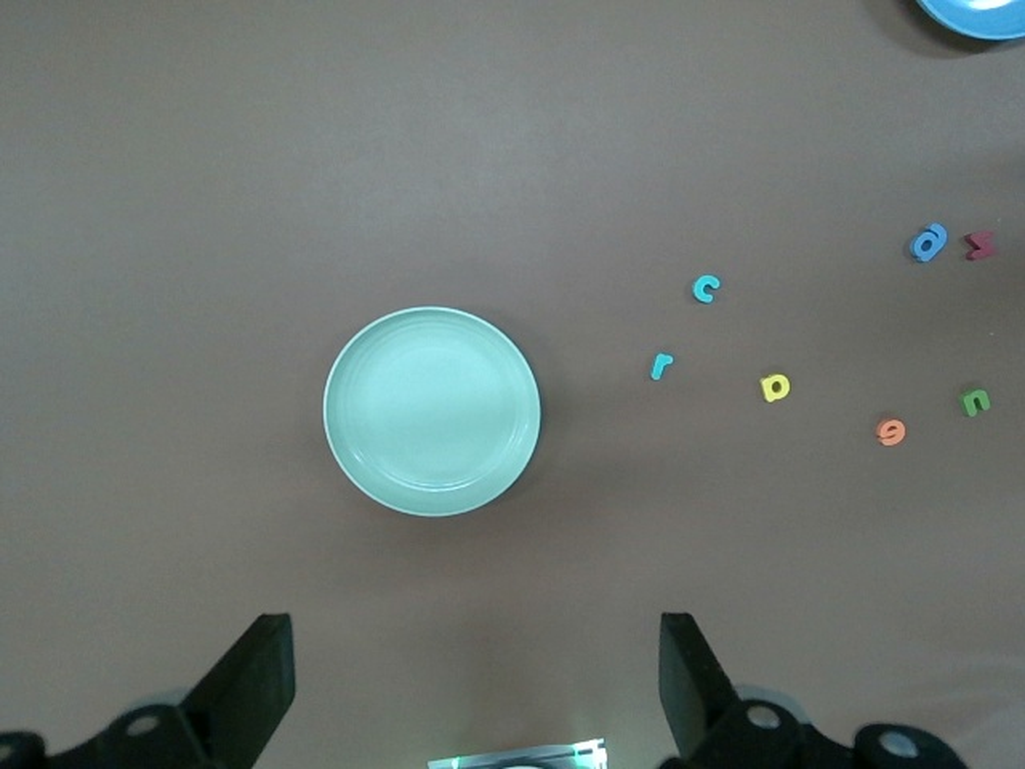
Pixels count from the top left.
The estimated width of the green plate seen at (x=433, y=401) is 19.8 cm.
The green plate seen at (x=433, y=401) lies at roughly 58.6 cm from the camera.
